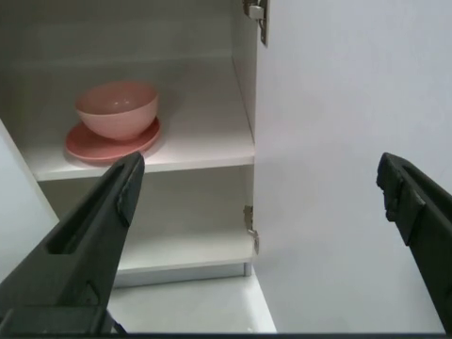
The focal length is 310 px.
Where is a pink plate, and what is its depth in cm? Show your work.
Pixel: (97, 150)
Edge pixels: (66, 145), (156, 140)
Apparent size = √((156 − 66)² + (145 − 140)²) = 90 px
Real size ≈ 15.3 cm
Distance from the camera = focal length × real size / apparent size = 310 × 15.3 / 90 = 52.7 cm
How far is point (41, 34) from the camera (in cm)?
73.9
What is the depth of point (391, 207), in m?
0.112
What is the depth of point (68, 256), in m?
0.073
